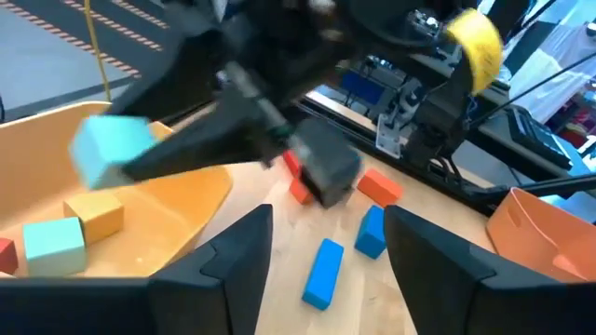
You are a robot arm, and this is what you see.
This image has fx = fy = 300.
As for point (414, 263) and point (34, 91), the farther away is point (34, 91).
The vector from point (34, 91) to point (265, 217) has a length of 2185 mm.
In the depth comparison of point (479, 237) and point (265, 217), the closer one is point (265, 217).
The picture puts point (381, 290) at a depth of 326 mm.
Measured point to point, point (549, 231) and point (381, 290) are 407 mm apart.
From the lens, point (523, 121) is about 1007 mm away.
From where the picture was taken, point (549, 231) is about 528 mm away.
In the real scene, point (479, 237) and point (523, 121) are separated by 737 mm, point to point.
